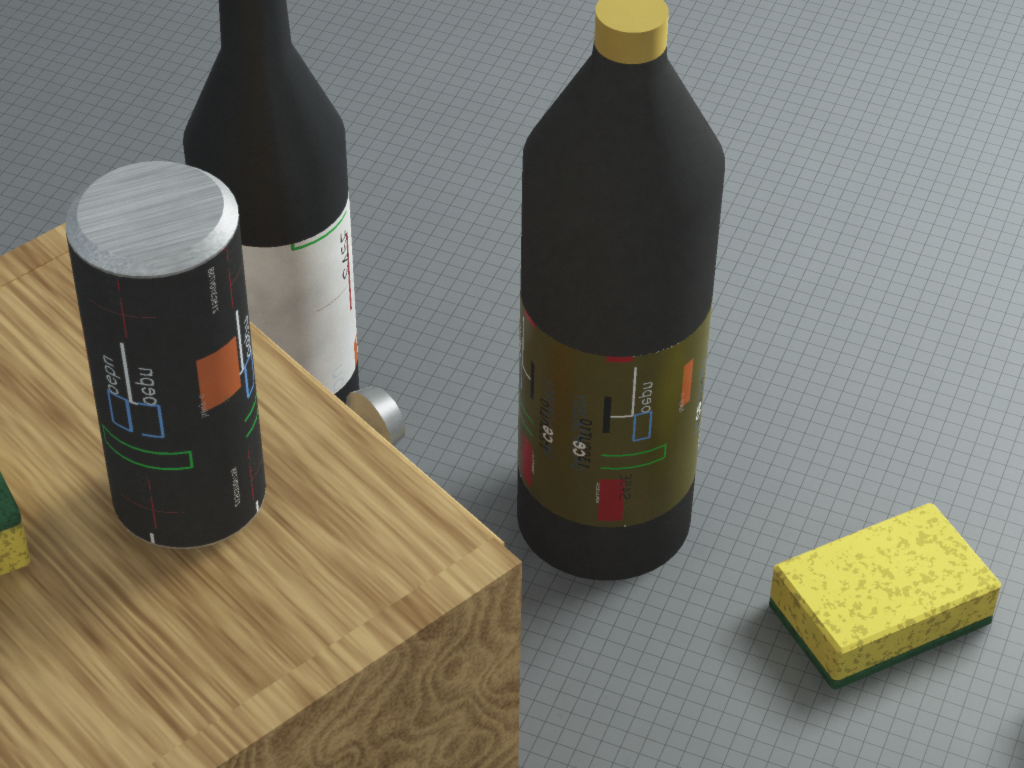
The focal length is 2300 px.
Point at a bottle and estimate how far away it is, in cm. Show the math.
Location: (615, 304)
Opposite edges: (520, 288), (712, 291)
Span in pixels = √((712 − 520)² + (291 − 288)²) = 192 px
Physical span ≈ 8.6 cm
Distance = focal length × physical span ÷ span in pixels = 2300 × 8.6 ÷ 192 = 103.0 cm
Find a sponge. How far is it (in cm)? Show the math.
Location: (883, 595)
Opposite edges: (790, 633), (976, 554)
Span in pixels = √((976 − 790)² + (633 − 554)²) = 202 px
Physical span ≈ 9.7 cm
Distance = focal length × physical span ÷ span in pixels = 2300 × 9.7 ÷ 202 = 110.4 cm
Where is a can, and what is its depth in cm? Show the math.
Location: (169, 351)
Opposite edges: (88, 363), (251, 346)
Span in pixels = √((251 − 88)² + (363 − 346)²) = 164 px
Physical span ≈ 5.2 cm
Distance = focal length × physical span ÷ span in pixels = 2300 × 5.2 ÷ 164 = 72.9 cm
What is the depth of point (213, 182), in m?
0.71
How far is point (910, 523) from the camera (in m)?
1.12
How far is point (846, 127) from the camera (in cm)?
138.0
